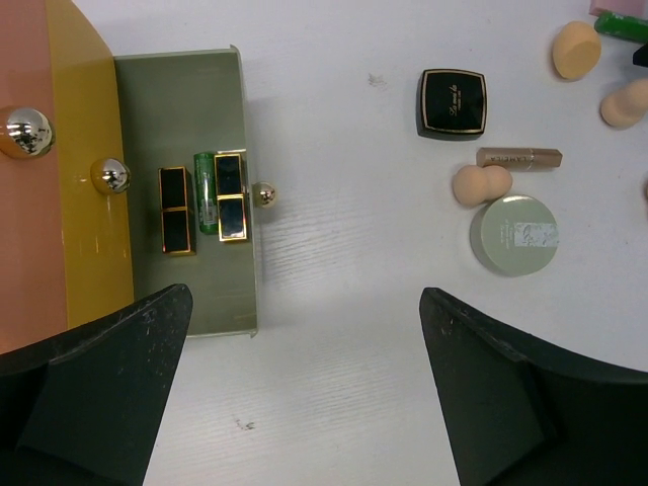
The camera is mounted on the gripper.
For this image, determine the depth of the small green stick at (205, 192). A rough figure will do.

Maybe 0.33m.

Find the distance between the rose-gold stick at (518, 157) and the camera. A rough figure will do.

Around 0.38m.

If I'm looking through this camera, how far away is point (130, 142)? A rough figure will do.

Roughly 0.34m.

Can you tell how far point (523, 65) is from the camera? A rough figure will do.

That's 0.41m.

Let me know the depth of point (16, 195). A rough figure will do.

Close to 0.17m.

